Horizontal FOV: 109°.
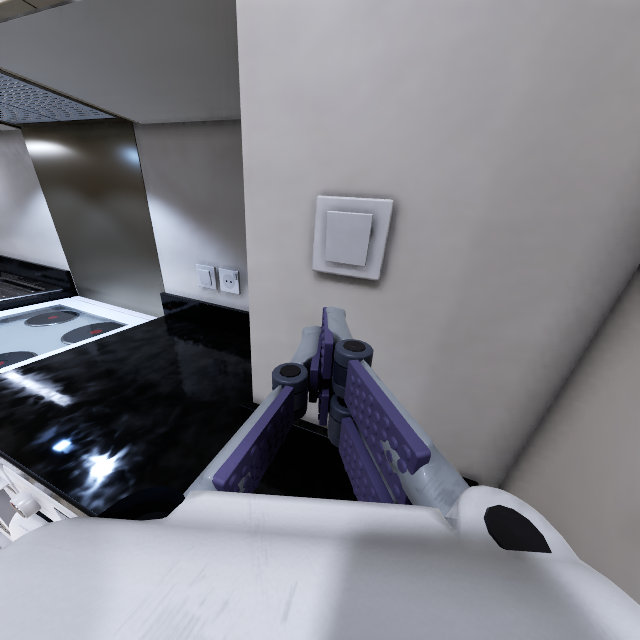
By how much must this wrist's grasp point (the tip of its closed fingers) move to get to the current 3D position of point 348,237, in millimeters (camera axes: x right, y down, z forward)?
(31, -111, 126)

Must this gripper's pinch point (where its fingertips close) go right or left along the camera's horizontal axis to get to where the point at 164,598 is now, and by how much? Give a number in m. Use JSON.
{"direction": "left", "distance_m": 0.017}

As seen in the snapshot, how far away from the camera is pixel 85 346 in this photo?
71.9 centimetres

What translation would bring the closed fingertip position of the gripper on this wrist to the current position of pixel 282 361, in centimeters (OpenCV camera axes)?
(-6.2, 5.0, 24.3)

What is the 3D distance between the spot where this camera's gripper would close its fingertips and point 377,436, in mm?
70

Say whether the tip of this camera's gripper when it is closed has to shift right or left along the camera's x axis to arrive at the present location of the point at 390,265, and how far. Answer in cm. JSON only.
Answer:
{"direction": "right", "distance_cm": 8.1}

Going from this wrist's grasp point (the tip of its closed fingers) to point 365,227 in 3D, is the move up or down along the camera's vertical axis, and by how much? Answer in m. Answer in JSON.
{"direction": "up", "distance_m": 0.117}

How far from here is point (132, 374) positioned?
61.9cm

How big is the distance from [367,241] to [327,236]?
0.047 metres

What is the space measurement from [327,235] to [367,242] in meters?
0.047

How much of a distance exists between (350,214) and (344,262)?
52mm

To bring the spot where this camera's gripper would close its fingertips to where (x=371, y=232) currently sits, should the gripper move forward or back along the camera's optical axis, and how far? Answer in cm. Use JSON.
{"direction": "forward", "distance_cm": 12.2}

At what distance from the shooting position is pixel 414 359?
295mm

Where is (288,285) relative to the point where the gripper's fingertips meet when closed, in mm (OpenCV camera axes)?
(-45, -67, 190)

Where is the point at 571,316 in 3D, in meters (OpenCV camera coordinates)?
(0.250, -0.003, 0.225)

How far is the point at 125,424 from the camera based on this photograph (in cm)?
47.6

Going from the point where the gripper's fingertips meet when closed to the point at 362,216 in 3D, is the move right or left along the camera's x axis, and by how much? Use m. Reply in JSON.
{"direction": "right", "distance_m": 0.044}

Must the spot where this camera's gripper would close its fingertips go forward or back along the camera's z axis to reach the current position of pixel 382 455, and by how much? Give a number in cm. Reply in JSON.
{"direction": "back", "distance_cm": 7.0}

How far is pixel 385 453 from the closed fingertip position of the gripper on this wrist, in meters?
0.075

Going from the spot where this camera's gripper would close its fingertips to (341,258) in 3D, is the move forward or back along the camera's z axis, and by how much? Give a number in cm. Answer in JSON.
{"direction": "forward", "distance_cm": 13.8}
